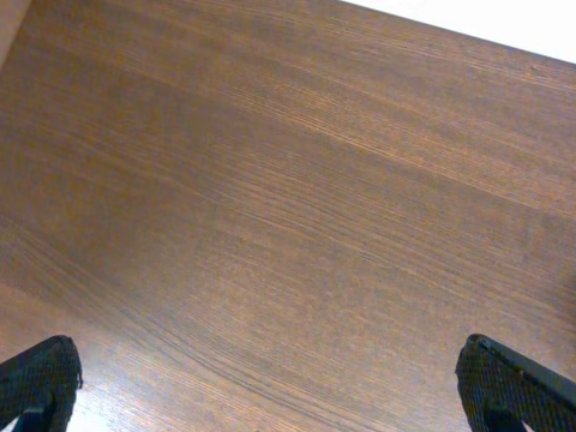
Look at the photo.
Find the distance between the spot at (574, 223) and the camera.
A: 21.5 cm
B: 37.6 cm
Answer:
B
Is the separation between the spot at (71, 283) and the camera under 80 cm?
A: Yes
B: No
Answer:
A
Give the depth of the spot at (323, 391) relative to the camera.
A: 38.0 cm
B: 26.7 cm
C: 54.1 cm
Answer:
A
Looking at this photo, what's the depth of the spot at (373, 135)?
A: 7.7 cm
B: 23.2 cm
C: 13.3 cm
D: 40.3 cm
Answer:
D
